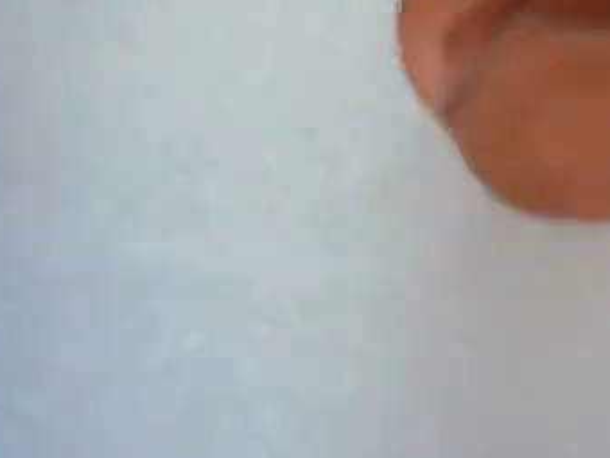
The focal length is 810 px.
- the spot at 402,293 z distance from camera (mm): 147
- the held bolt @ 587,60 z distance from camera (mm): 56
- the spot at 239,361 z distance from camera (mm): 166
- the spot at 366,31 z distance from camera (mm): 110
